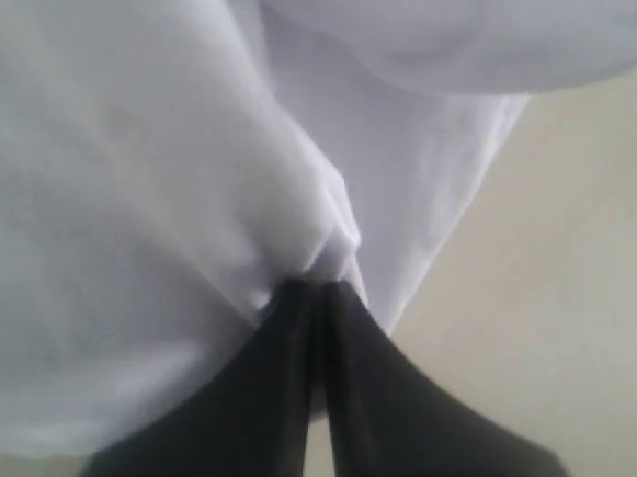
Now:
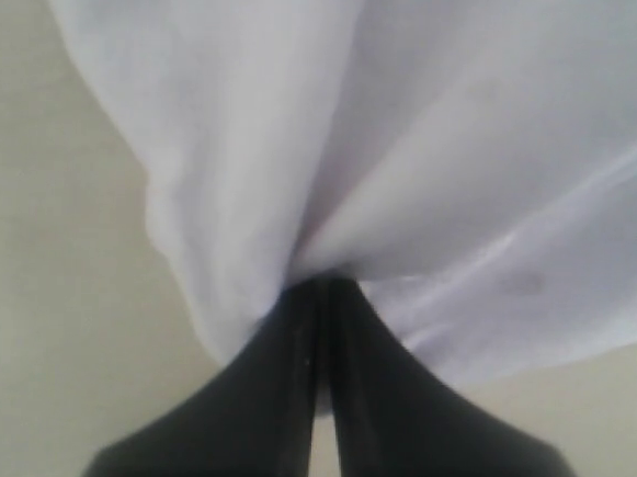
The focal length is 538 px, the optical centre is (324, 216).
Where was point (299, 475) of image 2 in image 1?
on the gripper
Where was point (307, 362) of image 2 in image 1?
on the gripper
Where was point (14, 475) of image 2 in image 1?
out of view
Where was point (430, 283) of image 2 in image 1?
out of view
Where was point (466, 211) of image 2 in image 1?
out of view
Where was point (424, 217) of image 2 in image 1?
out of view
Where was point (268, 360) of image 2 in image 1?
on the gripper
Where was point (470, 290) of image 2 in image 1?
out of view
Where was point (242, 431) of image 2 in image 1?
on the gripper
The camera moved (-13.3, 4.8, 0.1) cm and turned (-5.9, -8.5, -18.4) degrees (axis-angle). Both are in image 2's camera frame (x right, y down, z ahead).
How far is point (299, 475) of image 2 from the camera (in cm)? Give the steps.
Same point in image 1: it moves with the camera, so can't triangulate
Depth ~ 9.1 cm
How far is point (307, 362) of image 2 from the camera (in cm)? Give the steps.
Same point in image 1: it moves with the camera, so can't triangulate
Depth ~ 10.1 cm
